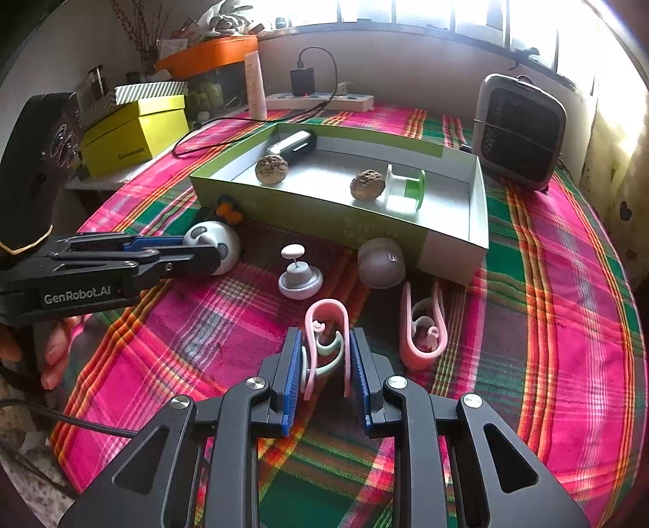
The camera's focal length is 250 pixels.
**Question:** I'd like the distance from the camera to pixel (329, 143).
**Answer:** Roughly 26.3 cm

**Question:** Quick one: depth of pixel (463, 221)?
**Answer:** Roughly 18.2 cm

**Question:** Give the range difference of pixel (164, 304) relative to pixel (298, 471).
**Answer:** Roughly 6.4 cm

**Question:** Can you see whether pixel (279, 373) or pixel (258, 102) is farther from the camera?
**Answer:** Pixel (258, 102)

